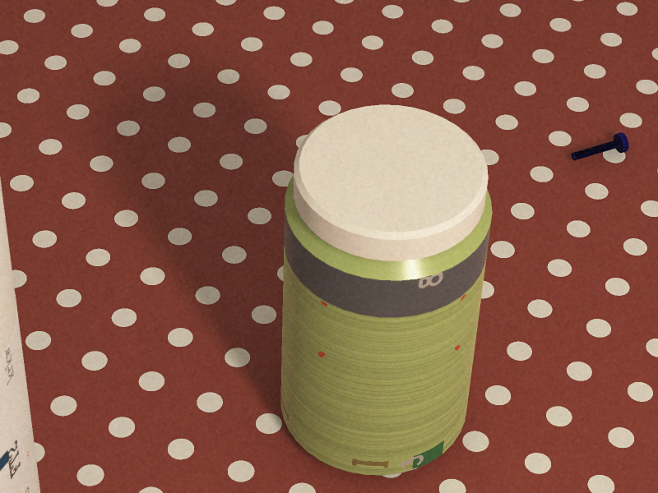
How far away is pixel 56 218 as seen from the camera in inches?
35.12

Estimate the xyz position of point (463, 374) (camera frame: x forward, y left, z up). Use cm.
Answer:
(77.1, -5.3, -5.1)

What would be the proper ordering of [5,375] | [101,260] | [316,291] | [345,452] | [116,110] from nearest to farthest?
[5,375] < [316,291] < [345,452] < [101,260] < [116,110]

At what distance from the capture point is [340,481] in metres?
0.792

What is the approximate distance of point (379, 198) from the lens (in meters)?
0.705

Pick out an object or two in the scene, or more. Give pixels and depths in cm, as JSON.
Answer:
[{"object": "bolt", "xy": [616, 144], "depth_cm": 93.0}]

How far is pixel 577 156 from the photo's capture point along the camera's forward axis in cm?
92.4

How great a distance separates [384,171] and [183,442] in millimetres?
162

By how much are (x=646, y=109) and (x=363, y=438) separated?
275 mm

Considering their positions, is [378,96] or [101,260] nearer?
[101,260]

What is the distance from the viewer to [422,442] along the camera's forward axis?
780 millimetres

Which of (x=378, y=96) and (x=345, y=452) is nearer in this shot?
(x=345, y=452)

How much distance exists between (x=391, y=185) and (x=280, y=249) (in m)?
0.180

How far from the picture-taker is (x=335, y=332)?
732mm

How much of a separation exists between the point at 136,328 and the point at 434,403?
0.500 feet

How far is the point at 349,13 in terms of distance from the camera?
1.001m

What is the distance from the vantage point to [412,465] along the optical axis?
2.585 ft

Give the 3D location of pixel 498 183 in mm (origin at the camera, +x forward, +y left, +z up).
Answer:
(917, -80, 30)
